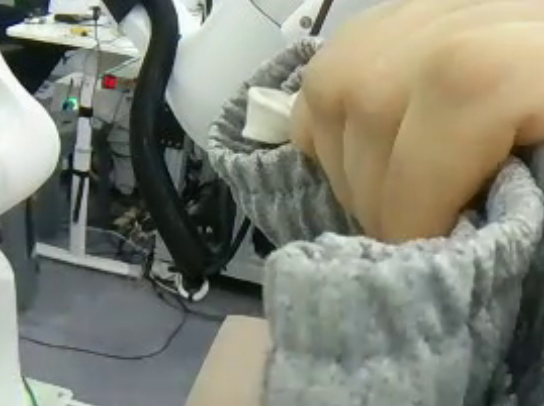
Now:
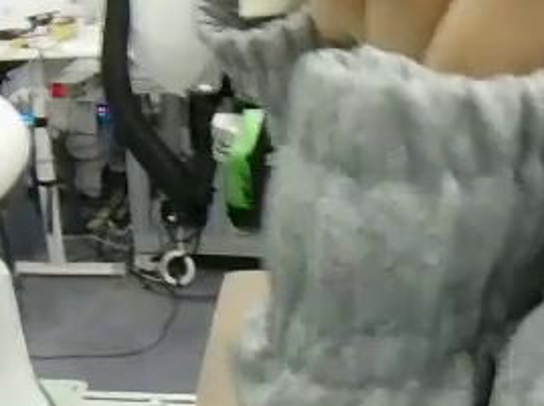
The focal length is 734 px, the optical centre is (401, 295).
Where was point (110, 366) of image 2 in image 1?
[108, 366]
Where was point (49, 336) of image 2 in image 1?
[55, 323]
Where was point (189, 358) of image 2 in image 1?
[183, 375]
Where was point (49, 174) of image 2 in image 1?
[85, 165]
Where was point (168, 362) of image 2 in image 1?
[162, 378]
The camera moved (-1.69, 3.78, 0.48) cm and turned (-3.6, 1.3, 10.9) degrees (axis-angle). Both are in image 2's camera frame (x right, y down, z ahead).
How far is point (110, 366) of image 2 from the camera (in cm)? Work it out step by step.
Same point in image 1: (108, 366)
Lens distortion: too large to triangulate
Depth by eye: about 211.0 cm
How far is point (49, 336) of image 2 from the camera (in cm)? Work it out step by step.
Same point in image 1: (55, 323)
Lens distortion: too large to triangulate
Depth by eye: about 219.8 cm
